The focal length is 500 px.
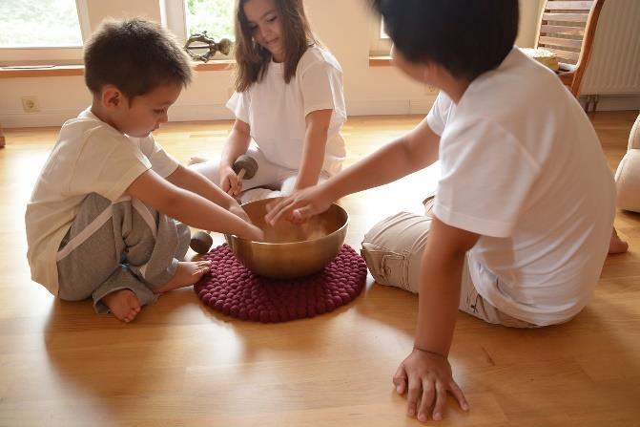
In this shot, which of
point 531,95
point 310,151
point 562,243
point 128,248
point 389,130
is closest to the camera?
point 531,95

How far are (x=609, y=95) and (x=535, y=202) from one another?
2567 millimetres

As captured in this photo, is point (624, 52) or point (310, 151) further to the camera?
point (624, 52)

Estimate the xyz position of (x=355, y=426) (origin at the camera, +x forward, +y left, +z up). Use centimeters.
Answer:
(73, -5, -31)

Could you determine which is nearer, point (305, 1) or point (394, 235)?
point (394, 235)

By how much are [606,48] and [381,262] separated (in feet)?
7.56

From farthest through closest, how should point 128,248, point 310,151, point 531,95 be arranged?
point 310,151
point 128,248
point 531,95

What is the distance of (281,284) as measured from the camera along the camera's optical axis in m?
1.06

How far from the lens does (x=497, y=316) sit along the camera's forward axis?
3.03 ft

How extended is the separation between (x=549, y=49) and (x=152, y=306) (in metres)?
2.25

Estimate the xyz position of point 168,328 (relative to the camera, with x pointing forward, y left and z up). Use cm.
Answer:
(96, 29, -22)

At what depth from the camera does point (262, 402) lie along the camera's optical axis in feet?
2.53

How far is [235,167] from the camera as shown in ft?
4.76

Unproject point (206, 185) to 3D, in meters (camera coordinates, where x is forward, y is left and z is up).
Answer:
(1.17, 0.27, 0.07)

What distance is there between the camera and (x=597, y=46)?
263 centimetres

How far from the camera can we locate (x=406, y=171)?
3.41ft

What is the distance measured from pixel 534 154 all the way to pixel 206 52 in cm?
230

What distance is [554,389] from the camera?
793mm

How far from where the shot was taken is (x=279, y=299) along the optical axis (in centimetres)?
101

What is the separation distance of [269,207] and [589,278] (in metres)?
0.68

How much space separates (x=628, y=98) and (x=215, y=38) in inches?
91.9

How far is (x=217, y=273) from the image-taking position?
112 cm

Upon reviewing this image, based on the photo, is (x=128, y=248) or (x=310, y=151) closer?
(x=128, y=248)
